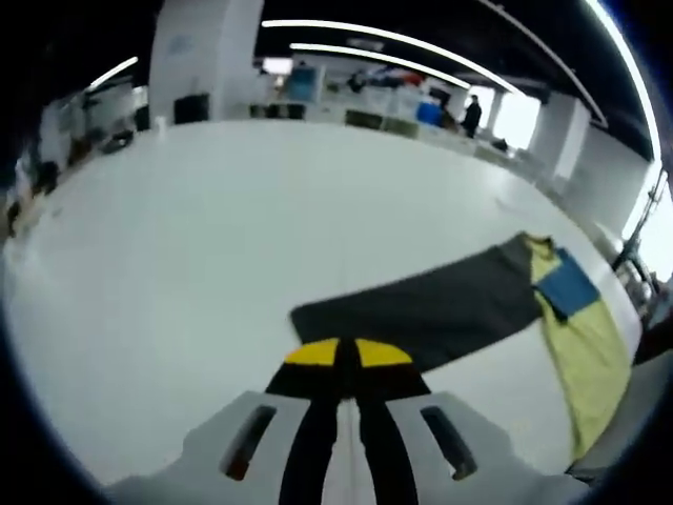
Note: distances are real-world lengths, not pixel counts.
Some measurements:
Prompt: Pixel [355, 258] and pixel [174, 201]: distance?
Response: Approximately 30.0 centimetres.

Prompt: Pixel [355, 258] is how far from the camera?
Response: About 24.7 centimetres.

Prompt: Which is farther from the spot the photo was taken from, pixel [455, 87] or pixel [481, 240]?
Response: Pixel [455, 87] is further away.

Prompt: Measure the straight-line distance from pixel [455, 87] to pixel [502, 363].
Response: Straight line: 613.7 centimetres.

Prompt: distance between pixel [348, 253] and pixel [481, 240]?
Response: Roughly 23.7 centimetres.

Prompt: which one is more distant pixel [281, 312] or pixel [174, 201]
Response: The more distant is pixel [174, 201].

